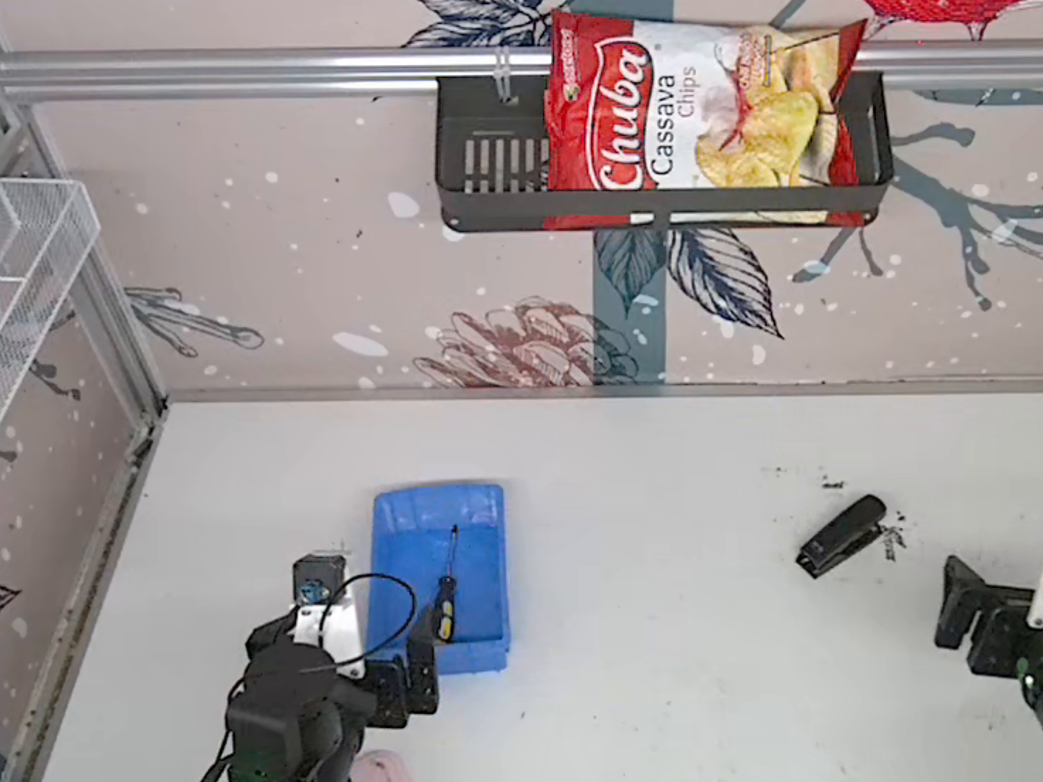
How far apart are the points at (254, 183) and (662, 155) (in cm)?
44.5
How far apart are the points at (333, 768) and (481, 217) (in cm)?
50.6
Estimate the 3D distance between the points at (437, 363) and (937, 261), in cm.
59.3
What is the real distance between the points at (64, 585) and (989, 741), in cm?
96.3
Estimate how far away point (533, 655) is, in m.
1.02
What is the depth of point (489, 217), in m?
0.94
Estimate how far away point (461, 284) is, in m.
1.16
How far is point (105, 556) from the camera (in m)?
1.15
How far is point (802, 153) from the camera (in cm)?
89.0
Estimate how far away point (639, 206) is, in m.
0.90
